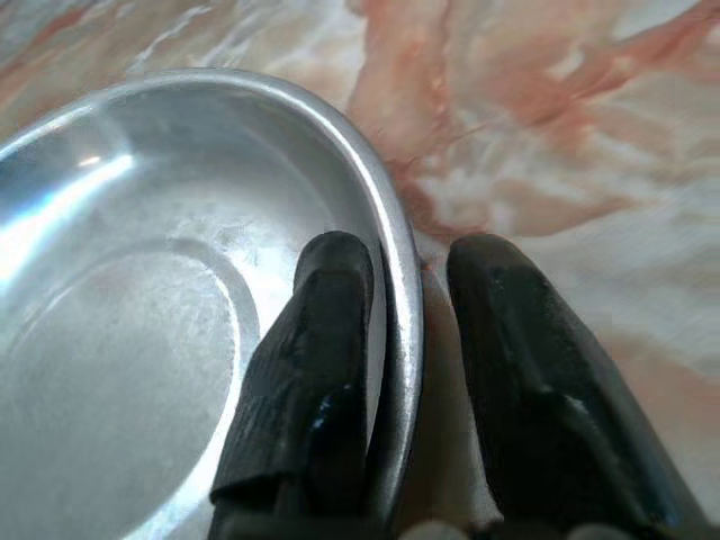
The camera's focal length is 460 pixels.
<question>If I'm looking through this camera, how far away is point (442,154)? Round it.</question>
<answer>6 inches.</answer>
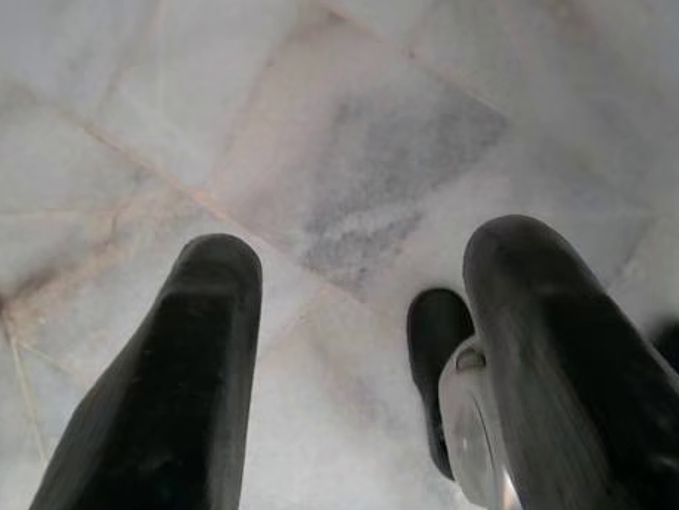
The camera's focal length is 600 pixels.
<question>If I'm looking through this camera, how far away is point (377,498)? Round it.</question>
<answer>25 inches.</answer>
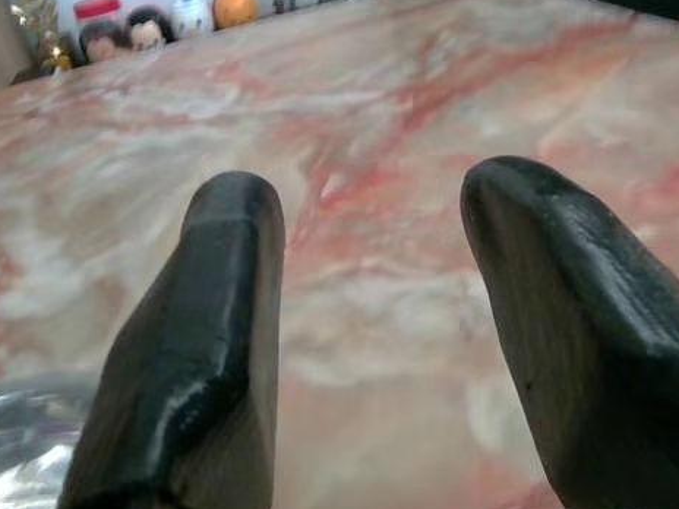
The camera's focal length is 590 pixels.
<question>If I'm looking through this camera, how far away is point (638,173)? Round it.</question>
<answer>13 inches.</answer>
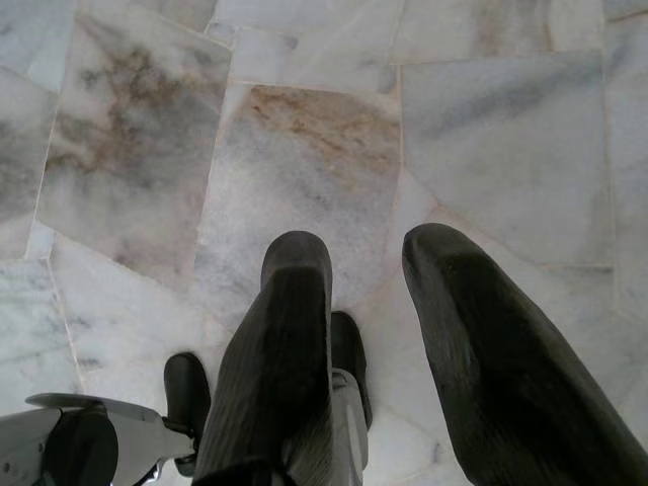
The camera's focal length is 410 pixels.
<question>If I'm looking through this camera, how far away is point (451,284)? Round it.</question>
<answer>3 inches.</answer>
